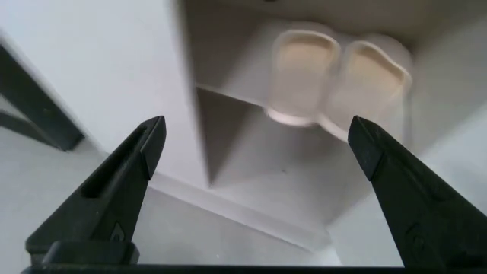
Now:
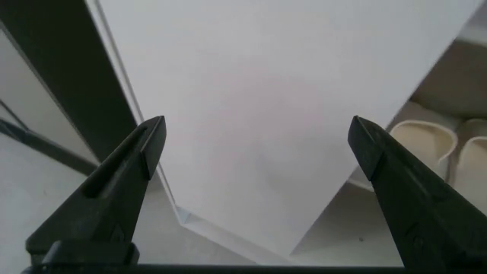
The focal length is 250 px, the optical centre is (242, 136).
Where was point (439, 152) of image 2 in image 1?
[314, 70]
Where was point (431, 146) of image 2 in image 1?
[311, 66]
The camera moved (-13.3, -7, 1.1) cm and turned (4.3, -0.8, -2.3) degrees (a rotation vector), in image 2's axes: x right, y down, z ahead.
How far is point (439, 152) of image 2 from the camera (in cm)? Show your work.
In image 1: (314, 70)
Lens distortion: small
Without the rotation = (314, 70) rotated by (-4.3, 0.8, 2.3) degrees = (319, 92)
Disparity in x = 319 - 439 = -120 px
Pixels from centre = 319 - 242 = 77 px
Depth = (focal length * move right - pixels from centre * move ahead) / disparity = (250 * (-13.3) - 77 * 1.1) / (-120) = (-3325 - 84.7) / (-120) = -3409.7 / (-120) = 28.4 cm
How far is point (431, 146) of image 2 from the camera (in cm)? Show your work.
In image 1: (311, 66)
Lens distortion: small
Without the rotation = (311, 66) rotated by (-4.3, 0.8, 2.3) degrees = (316, 88)
Disparity in x = 316 - 431 = -115 px
Pixels from centre = 316 - 242 = 74 px
Depth = (focal length * move right - pixels from centre * move ahead) / disparity = (250 * (-13.3) - 74 * 1.1) / (-115) = (-3325 - 81.4) / (-115) = -3406.4 / (-115) = 29.6 cm
